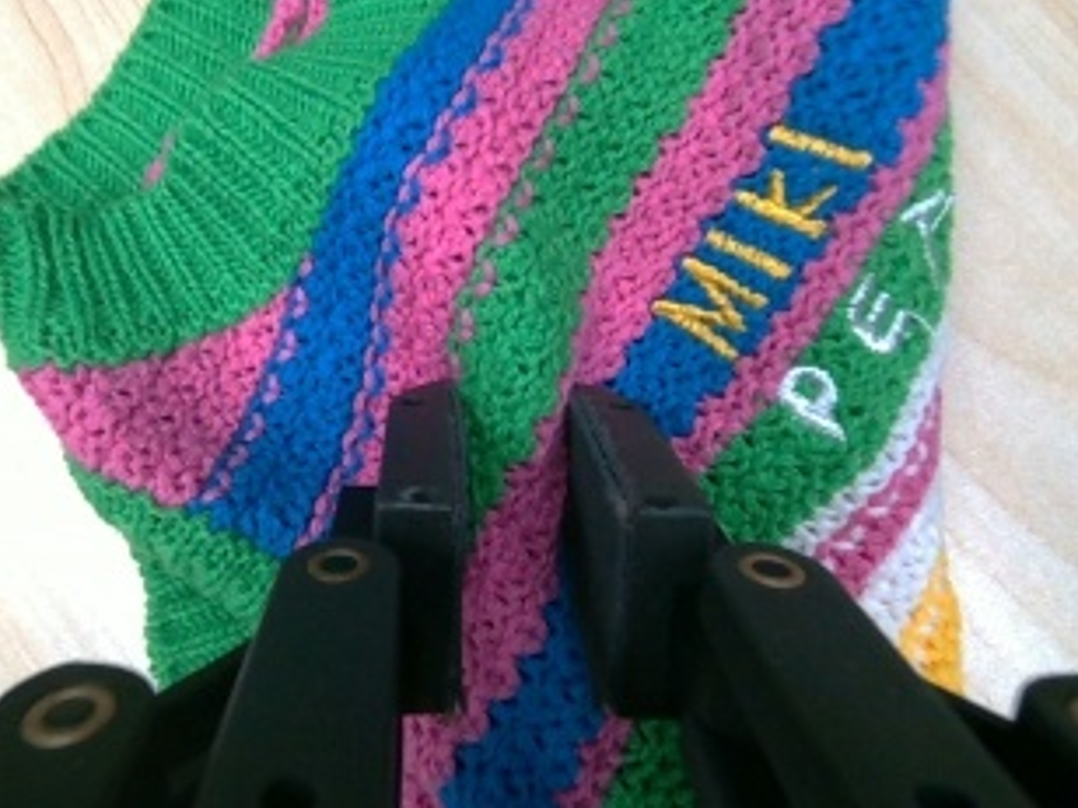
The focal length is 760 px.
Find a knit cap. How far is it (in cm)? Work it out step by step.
Pixel: (533, 183)
Edge pixels: (26, 386), (936, 386)
Apparent span = 936 - 26 = 910 px
Real span ≈ 11.7 cm
Depth = focal length · real span / apparent span = 760 · 11.7 / 910 = 9.8 cm
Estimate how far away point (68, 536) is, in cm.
12.5
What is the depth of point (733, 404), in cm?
9.5
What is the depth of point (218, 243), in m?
0.105
